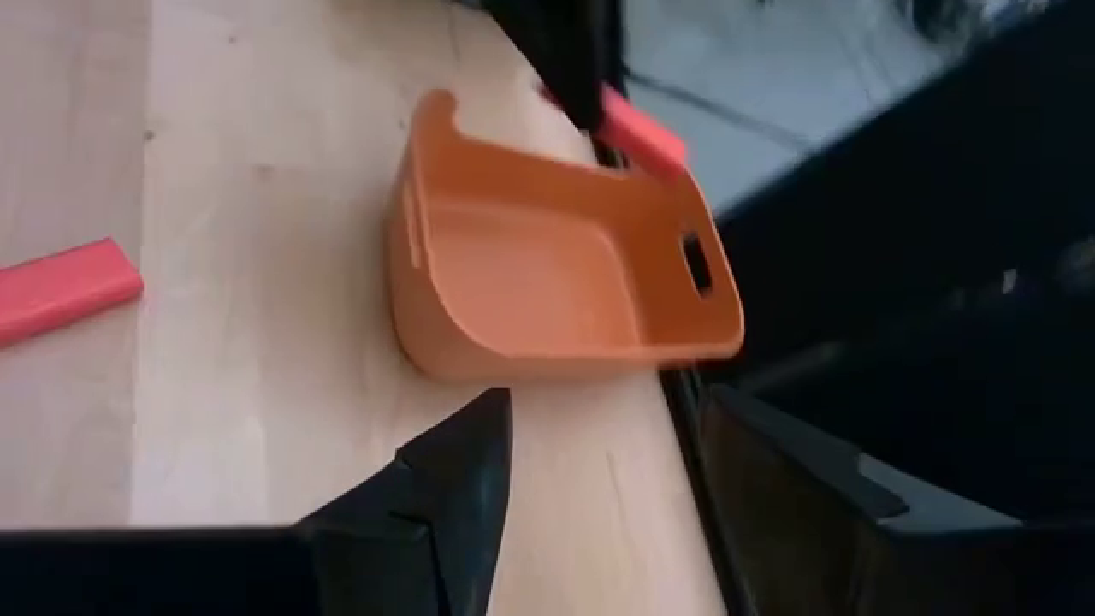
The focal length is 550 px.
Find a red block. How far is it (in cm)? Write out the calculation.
Location: (65, 284)
Opposite edges: (51, 255), (73, 320)
Apparent span = √((73 − 51)² + (320 − 255)²) = 69 px
Actual span ≈ 2.6 cm
Distance from the camera = focal length × actual span / apparent span = 550 × 2.6 / 69 = 20.7 cm
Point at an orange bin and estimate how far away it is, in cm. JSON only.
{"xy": [550, 288], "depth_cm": 36.6}
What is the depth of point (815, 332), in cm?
130.3
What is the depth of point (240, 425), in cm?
23.6
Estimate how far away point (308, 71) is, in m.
0.328
